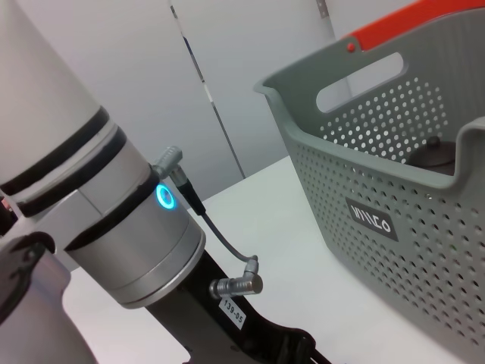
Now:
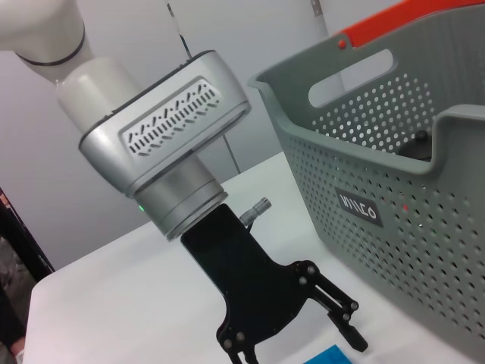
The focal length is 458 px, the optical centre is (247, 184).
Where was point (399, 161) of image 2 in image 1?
[417, 174]
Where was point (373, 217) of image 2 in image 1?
[388, 230]
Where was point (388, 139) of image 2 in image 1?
[398, 145]
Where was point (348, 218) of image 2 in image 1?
[360, 229]
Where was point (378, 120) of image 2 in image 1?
[388, 125]
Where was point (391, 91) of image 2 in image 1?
[401, 95]
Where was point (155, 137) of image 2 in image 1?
moved
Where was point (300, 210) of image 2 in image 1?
[307, 217]
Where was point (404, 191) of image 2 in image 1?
[422, 205]
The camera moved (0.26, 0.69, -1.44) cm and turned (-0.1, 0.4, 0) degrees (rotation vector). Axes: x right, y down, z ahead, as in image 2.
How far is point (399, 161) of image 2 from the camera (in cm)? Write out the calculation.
Match in image 1: (417, 174)
Lens distortion: small
With the camera's turn undone = (417, 174) rotated by (0.1, -0.4, 0) degrees = (413, 173)
Shift in x = 413 − 399 = 14 px
Pixels from centre = 413 − 247 = 166 px
Depth = (focal length × move right − pixels from centre × move ahead) ÷ shift = (458 × 0.26 − 166 × (-1.44)) ÷ 14 = (119.08 − (-239.04)) ÷ 14 = 358.12 ÷ 14 = 25.6 cm
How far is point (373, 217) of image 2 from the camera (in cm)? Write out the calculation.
Match in image 1: (388, 230)
Lens distortion: small
With the camera's turn undone = (388, 230) rotated by (0.1, -0.4, 0) degrees = (384, 229)
Shift in y = 229 − 217 = 12 px
Pixels from centre = 229 − 184 = 45 px
Depth = (focal length × move down − pixels from centre × move ahead) ÷ shift = (458 × 0.69 − 45 × (-1.44)) ÷ 12 = (316.02 − (-64.8)) ÷ 12 = 380.82 ÷ 12 = 31.7 cm
